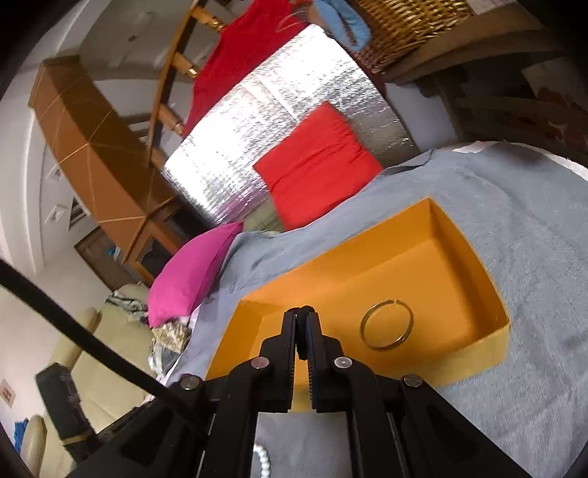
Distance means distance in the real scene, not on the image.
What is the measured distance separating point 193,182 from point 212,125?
0.30m

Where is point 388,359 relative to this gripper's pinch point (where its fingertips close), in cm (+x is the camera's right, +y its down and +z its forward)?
(8.9, 6.4, 6.8)

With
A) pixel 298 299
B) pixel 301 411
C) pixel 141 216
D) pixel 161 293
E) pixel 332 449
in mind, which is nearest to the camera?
pixel 332 449

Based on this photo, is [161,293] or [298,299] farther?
[161,293]

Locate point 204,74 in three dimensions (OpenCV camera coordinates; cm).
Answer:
(-40.3, -79.8, 67.0)

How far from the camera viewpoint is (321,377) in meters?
0.07

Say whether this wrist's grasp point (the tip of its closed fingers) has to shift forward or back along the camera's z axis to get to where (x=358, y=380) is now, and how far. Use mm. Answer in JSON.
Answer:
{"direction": "back", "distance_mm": 64}

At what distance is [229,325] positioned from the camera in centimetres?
37.1

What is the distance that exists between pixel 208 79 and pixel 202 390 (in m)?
1.07

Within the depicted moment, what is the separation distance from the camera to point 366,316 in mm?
252

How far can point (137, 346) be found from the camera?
727 mm

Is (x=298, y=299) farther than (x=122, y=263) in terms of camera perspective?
No

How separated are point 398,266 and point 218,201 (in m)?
0.94

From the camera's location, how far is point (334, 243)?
0.46m

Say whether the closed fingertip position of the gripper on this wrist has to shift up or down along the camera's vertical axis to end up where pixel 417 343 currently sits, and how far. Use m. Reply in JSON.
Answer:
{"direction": "down", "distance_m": 0.046}

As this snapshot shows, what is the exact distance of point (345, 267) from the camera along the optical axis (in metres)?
0.33

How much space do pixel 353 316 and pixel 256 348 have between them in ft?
0.63

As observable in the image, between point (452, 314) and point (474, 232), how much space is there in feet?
0.40

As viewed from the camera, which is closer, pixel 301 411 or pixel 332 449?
pixel 332 449

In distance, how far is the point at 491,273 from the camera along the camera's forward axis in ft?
0.57

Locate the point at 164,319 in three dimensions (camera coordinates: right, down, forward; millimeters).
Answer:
(-462, 209, 668)

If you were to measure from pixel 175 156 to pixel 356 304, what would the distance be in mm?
1053

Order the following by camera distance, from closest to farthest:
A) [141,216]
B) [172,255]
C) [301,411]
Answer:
[301,411], [141,216], [172,255]

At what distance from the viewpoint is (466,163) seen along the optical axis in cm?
31.0

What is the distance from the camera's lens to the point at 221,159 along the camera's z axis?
890 mm

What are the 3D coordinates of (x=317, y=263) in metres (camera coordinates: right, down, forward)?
(0.029, 0.007, 0.333)

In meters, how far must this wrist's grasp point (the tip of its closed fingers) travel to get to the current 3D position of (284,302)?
0.28
